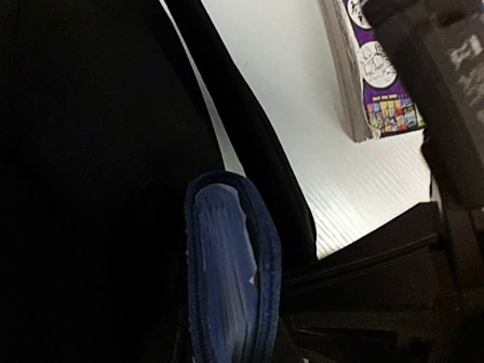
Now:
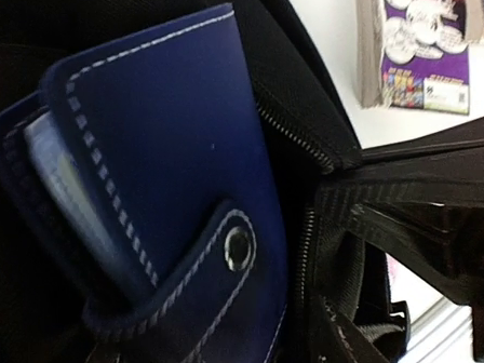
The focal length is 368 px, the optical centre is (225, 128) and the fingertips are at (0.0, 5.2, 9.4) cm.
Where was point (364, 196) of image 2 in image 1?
[299, 322]
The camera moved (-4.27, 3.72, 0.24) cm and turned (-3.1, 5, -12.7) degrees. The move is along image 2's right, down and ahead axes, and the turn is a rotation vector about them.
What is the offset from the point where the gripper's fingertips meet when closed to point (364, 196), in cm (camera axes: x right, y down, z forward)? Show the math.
In image 1: (299, 322)
Lens distortion: significant, but it mostly cancels in the depth
With the camera's turn undone = (299, 322) rotated by (3.1, -5, 12.7) degrees = (224, 303)
Parallax in x = 224 − 364 = -140 px
Pixels from centre = 224 − 225 = -1 px
Depth = (focal length × move right − pixels from centre × move ahead) ÷ parallax = (368 × (-4.27) − (-1) × 0.24) ÷ (-140) = (-1571.36 − (-0.24)) ÷ (-140) = -1571.12 ÷ (-140) = 11.2 cm
Right of the camera ≈ 4.5 cm
Down from the camera ≈ 2.2 cm
Offset = (right, down, depth) − fingertips = (4.5, 2.2, 11.2) − (0.0, 5.2, 9.4) = (4.5, -3.0, 1.8) cm
Is that point where the fingertips would close? no
